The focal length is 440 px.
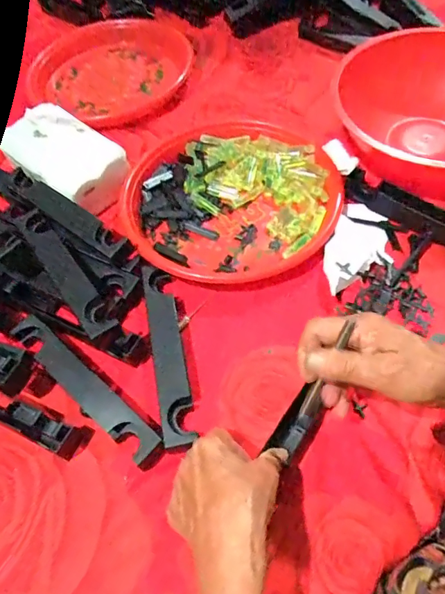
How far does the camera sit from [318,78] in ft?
2.152

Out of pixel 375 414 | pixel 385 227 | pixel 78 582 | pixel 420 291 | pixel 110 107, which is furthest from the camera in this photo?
pixel 110 107

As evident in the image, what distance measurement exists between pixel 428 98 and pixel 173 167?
0.346m

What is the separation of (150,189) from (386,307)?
312mm

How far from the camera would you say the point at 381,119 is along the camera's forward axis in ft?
2.058

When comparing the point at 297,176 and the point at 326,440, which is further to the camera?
the point at 297,176

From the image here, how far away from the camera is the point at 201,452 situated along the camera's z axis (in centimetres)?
32.2

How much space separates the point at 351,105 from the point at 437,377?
46.0cm

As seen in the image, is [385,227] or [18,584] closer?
[18,584]

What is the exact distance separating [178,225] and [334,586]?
0.381 metres

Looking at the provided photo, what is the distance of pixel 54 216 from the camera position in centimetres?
49.6

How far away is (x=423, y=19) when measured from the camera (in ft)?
2.196

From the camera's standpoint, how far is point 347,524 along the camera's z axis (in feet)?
1.159

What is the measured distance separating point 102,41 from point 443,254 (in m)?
0.657

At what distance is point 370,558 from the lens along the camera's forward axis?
1.111ft

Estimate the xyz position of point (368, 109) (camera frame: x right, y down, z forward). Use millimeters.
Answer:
(205, -262, 624)

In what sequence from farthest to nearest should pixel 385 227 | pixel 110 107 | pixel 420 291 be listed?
pixel 110 107 > pixel 385 227 > pixel 420 291

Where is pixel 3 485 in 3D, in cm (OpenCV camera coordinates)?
(-19.2, 16.5, 39.0)

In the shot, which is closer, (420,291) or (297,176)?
(420,291)

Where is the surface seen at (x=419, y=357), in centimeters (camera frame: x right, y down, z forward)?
(13.2, 4.0, 29.9)

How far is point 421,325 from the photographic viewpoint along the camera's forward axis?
1.458ft

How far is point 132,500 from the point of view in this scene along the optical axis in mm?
374

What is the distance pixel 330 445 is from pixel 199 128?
1.474ft
